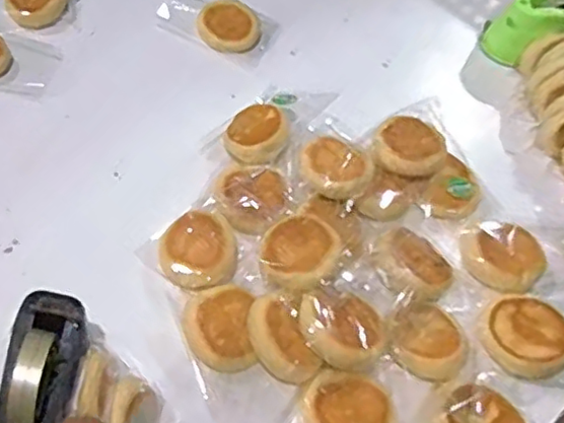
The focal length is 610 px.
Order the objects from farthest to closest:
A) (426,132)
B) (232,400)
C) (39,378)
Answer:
(426,132), (232,400), (39,378)

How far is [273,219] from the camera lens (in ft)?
2.654

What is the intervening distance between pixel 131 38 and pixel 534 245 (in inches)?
24.74

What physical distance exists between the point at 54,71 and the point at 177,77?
0.614ft

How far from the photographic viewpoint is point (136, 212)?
77.7cm

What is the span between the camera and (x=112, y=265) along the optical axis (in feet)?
2.433

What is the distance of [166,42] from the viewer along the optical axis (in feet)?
3.135

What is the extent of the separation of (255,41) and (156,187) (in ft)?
1.053

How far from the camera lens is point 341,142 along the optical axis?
0.873 meters

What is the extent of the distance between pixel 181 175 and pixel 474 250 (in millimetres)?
386

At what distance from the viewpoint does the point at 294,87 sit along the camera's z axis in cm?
96.5

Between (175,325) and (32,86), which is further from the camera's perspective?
(32,86)

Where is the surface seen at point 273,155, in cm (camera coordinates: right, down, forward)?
(-1.9, -7.6, 84.6)

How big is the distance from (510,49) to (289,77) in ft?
1.200

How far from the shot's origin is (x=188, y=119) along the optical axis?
34.55 inches

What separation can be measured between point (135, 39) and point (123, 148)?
0.221 metres

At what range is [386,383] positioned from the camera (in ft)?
2.494

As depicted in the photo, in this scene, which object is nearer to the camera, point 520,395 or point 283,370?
point 283,370

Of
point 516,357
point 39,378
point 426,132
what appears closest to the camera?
point 39,378

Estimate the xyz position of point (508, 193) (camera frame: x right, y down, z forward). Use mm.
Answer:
(298, -29, 962)

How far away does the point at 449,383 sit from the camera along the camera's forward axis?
0.759m

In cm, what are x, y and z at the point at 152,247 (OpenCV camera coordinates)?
(-16.5, 4.5, 75.8)

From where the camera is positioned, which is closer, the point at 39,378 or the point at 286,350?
the point at 39,378
